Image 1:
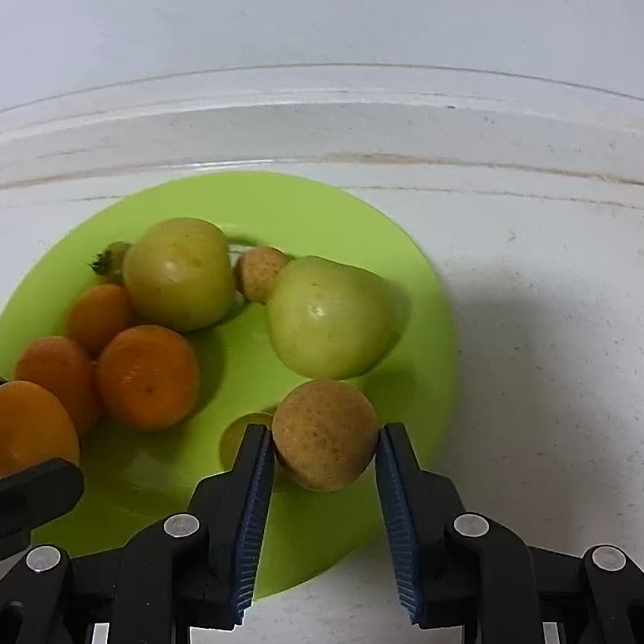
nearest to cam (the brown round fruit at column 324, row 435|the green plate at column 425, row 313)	brown round fruit
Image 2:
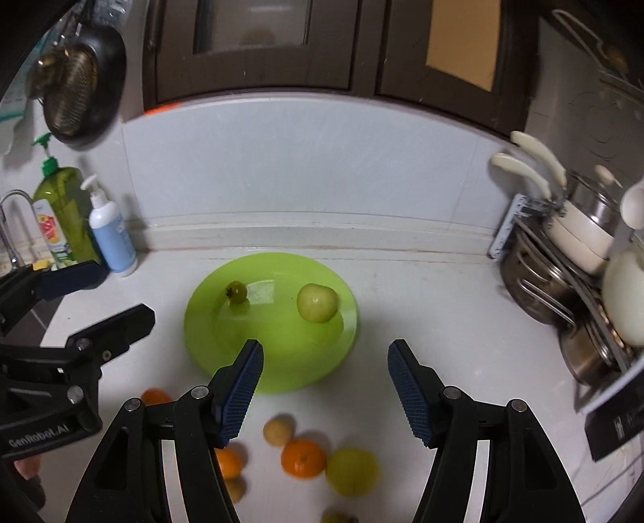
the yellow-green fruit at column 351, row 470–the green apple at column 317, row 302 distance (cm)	18.6
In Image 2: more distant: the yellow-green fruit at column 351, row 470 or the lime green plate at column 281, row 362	lime green plate
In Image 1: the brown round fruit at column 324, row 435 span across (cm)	2.6
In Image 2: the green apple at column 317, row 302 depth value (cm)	28.8
